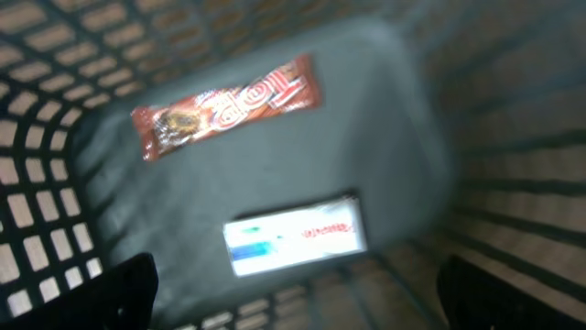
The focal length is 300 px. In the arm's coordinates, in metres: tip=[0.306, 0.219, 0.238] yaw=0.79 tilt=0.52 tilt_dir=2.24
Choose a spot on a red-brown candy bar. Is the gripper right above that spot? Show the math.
Red-brown candy bar: pixel (224, 104)
Going straight down, the gripper lands at: (279, 212)
Offset right in the image ≈ -0.058 m
Offset up in the image ≈ 0.108 m
Image right, in the arm's axes = (cos(yaw), sin(yaw)) = (cos(0.79), sin(0.79)) = (0.704, 0.710)
Image up, in the arm's axes = (-sin(yaw), cos(yaw)) = (-0.710, 0.704)
Move = offset right × image right + offset up × image up = -0.058 × (0.704, 0.710) + 0.108 × (-0.710, 0.704) = (-0.118, 0.035) m
Goal = tip + move = (0.306, 0.219) + (-0.118, 0.035) = (0.188, 0.254) m
Distance to move = √((-0.118)² + 0.035²) = 0.123 m
Lined up (within 0.02 m)? 0.123 ≥ 0.02, so no
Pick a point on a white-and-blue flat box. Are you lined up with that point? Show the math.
White-and-blue flat box: pixel (295, 235)
Going straight down, the gripper lands at: (279, 212)
Offset right in the image ≈ 0.015 m
Offset up in the image ≈ -0.022 m
Image right, in the arm's axes = (cos(yaw), sin(yaw)) = (cos(0.79), sin(0.79)) = (0.704, 0.710)
Image up, in the arm's axes = (-sin(yaw), cos(yaw)) = (-0.710, 0.704)
Move = offset right × image right + offset up × image up = 0.015 × (0.704, 0.710) + (-0.022) × (-0.710, 0.704) = (0.026, -0.005) m
Goal = tip + move = (0.306, 0.219) + (0.026, -0.005) = (0.332, 0.214) m
Distance to move = √(0.026² + (-0.005)²) = 0.026 m
Lined up (within 0.02 m)? 0.026 ≥ 0.02, so no
